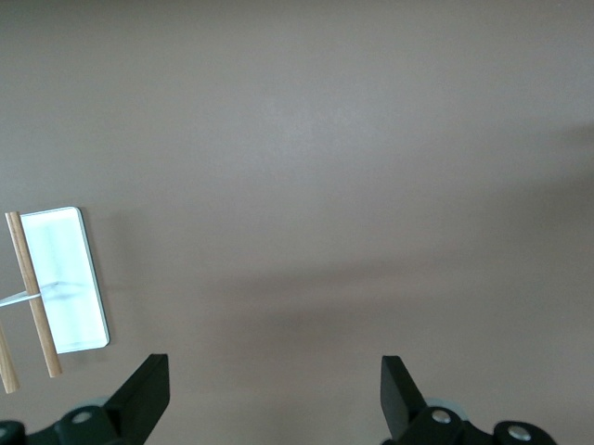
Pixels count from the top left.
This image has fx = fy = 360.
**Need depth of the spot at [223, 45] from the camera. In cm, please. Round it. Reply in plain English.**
The depth is 54 cm.

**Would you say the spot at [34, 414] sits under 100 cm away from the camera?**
Yes

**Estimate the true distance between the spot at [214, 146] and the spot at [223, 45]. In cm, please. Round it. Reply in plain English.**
I get 15 cm.

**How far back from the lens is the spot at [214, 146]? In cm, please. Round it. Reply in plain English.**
About 56 cm from the camera.

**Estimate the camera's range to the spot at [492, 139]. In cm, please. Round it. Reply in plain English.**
About 54 cm.

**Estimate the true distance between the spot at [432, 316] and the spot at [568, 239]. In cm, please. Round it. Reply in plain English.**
24 cm

